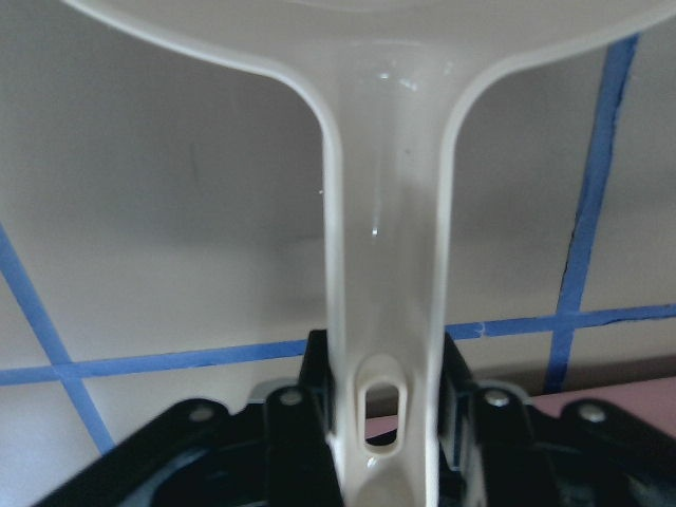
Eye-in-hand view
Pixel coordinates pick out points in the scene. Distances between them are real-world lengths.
Between the point at 548,337 and the point at 334,334, the distance is 4.8 in.
Between the point at 14,264 and the point at 548,337, the greater distance from the camera belongs to the point at 548,337.
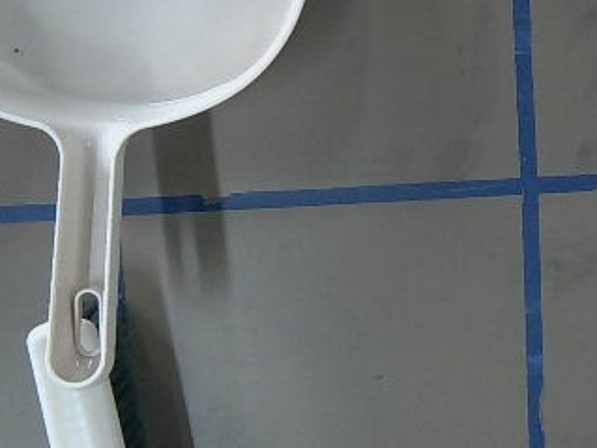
Between the point at 169,25 and the point at 294,214, the distance is 5.1 in.
